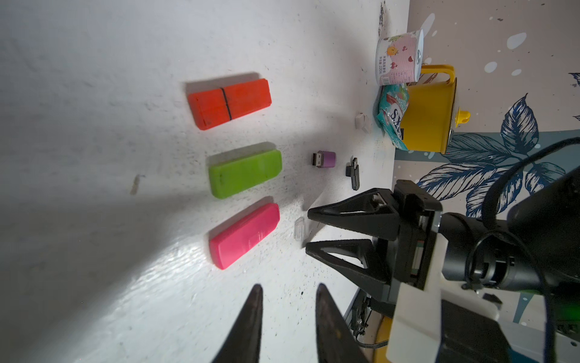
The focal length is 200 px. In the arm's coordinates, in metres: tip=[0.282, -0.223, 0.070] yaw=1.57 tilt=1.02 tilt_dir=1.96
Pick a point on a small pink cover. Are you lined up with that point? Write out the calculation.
Small pink cover: at (250, 230)
Spot straight below the gripper: (224, 262)
Offset right in the image ≈ 0.021 m
Offset up in the image ≈ 0.012 m
Image right, in the arm's axes = (cos(yaw), sin(yaw)) = (cos(1.57), sin(1.57)) = (0.001, 1.000)
Image up, in the arm's axes = (-sin(yaw), cos(yaw)) = (-1.000, 0.001)
Move = offset right × image right + offset up × image up = 0.021 × (0.001, 1.000) + 0.012 × (-1.000, 0.001) = (-0.012, 0.021) m
Target = tip + move = (0.282, -0.223) + (-0.012, 0.021) = (0.270, -0.202) m
Length of the move = √((-0.012)² + 0.021²) = 0.024 m
Lined up (within 0.02 m)? 0.024 ≥ 0.02, so no
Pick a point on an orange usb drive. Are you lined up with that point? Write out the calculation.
Orange usb drive: at (220, 105)
Spot straight below the gripper: (224, 262)
Offset right in the image ≈ 0.000 m
Offset up in the image ≈ 0.083 m
Image right, in the arm's axes = (cos(yaw), sin(yaw)) = (cos(1.57), sin(1.57)) = (0.001, 1.000)
Image up, in the arm's axes = (-sin(yaw), cos(yaw)) = (-1.000, 0.001)
Move = offset right × image right + offset up × image up = 0.000 × (0.001, 1.000) + 0.083 × (-1.000, 0.001) = (-0.083, 0.000) m
Target = tip + move = (0.282, -0.223) + (-0.083, 0.000) = (0.199, -0.223) m
Length of the move = √((-0.083)² + 0.000²) = 0.083 m
Lined up (within 0.02 m)? 0.083 ≥ 0.02, so no
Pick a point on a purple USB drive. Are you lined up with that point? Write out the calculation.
Purple USB drive: at (323, 158)
Spot straight below the gripper: (224, 262)
Offset right in the image ≈ 0.125 m
Offset up in the image ≈ 0.052 m
Image right, in the arm's axes = (cos(yaw), sin(yaw)) = (cos(1.57), sin(1.57)) = (0.001, 1.000)
Image up, in the arm's axes = (-sin(yaw), cos(yaw)) = (-1.000, 0.001)
Move = offset right × image right + offset up × image up = 0.125 × (0.001, 1.000) + 0.052 × (-1.000, 0.001) = (-0.052, 0.125) m
Target = tip + move = (0.282, -0.223) + (-0.052, 0.125) = (0.230, -0.098) m
Length of the move = √((-0.052)² + 0.125²) = 0.135 m
Lined up (within 0.02 m)? 0.135 ≥ 0.02, so no
